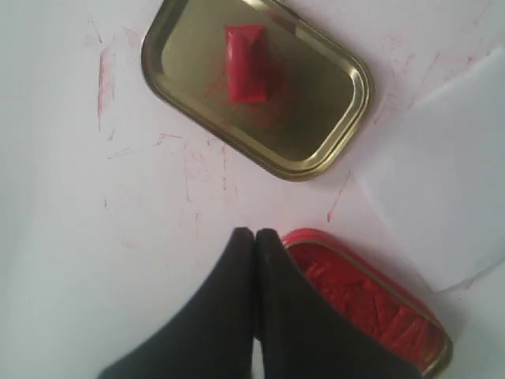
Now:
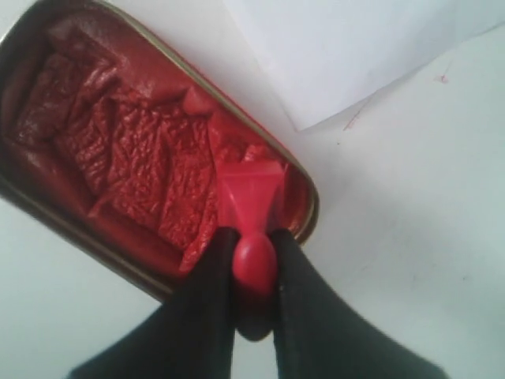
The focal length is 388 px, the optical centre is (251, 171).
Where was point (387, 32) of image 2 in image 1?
[491, 232]
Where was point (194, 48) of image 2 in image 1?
[361, 247]
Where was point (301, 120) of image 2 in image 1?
[434, 285]
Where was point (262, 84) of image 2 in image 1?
[406, 265]
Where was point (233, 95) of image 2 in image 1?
[387, 272]
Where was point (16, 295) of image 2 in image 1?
out of view
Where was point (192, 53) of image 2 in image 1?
[360, 250]
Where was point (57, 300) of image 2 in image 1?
out of view
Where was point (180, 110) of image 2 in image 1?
[355, 287]
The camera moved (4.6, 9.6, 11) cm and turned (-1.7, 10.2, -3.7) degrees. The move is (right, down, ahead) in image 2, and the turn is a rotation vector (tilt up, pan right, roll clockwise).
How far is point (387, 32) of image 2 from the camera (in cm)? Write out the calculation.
Match in image 1: (491, 232)
Lens distortion: small
Corrected for the turn = (491, 232) rotated by (1.7, -10.2, 3.7) degrees = (400, 227)
Disparity in y = 227 - 32 = 195 px
Pixels from centre = 227 - 171 = 56 px
Depth = (focal length * move down - pixels from centre * move ahead) / disparity = (388 * 9.6 - 56 * 11) / 195 = (3724.8 - 616) / 195 = 3108.8 / 195 = 15.9 cm
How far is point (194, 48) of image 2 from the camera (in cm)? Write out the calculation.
Match in image 1: (361, 247)
Lens distortion: small
Corrected for the turn = (361, 247) rotated by (1.7, -10.2, 3.7) degrees = (284, 237)
Disparity in y = 237 - 48 = 189 px
Pixels from centre = 237 - 171 = 66 px
Depth = (focal length * move down - pixels from centre * move ahead) / disparity = (388 * 9.6 - 66 * 11) / 189 = (3724.8 - 726) / 189 = 2998.8 / 189 = 15.9 cm
